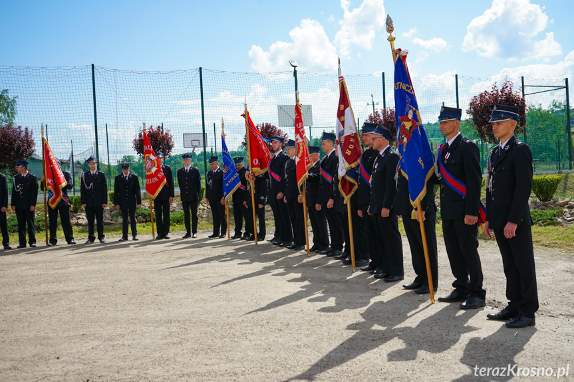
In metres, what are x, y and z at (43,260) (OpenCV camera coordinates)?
(-4.40, 1.25, 8.55)

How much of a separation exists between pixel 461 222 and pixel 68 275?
5555 millimetres

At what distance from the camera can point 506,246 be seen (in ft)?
13.7

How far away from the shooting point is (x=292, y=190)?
8961 millimetres

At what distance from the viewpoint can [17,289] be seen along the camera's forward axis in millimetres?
6133

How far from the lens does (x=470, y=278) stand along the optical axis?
15.5ft

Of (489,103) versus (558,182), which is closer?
(558,182)

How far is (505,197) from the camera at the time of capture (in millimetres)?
4051

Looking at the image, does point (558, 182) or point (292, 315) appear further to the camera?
point (558, 182)

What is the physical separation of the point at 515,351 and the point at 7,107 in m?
30.8

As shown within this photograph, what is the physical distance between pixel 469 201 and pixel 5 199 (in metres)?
9.97

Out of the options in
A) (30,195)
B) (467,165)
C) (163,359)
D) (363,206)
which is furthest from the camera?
(30,195)

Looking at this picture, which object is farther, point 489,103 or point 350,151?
point 489,103

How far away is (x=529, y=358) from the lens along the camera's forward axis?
3.28 meters

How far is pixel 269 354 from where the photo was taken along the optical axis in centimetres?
352

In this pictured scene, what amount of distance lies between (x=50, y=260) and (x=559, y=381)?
8175mm

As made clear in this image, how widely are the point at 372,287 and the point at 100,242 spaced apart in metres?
7.45

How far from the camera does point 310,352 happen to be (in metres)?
3.54

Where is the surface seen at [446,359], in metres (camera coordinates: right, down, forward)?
(1.12, 1.18, 3.32)

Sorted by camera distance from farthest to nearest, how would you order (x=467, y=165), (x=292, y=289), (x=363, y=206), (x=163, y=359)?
(x=363, y=206), (x=292, y=289), (x=467, y=165), (x=163, y=359)

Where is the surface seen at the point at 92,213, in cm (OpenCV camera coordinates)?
(-459, 53, 1114)

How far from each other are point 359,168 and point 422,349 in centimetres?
356

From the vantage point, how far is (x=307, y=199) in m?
8.51
